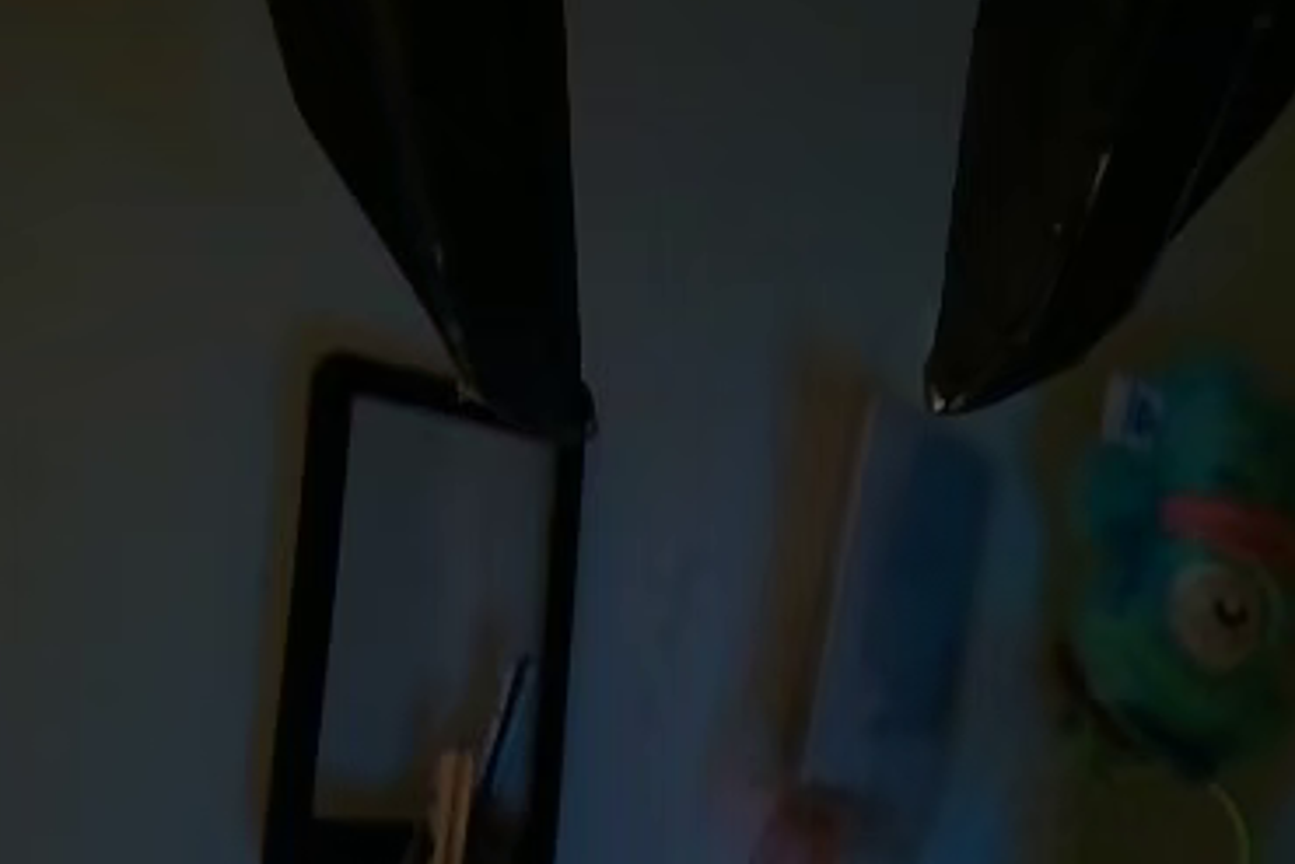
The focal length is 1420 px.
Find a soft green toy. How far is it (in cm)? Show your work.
Location: (1209, 491)
Edges: (1195, 774), (1223, 362)
Size in pixels = √((1223 - 1195)² + (774 - 362)²) = 413 px
Actual size ≈ 10.5 cm
Depth = focal length × actual size / size in pixels = 1420 × 10.5 / 413 = 36.1 cm
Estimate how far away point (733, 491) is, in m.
0.323
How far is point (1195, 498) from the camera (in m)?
0.343
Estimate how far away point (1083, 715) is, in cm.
35.5
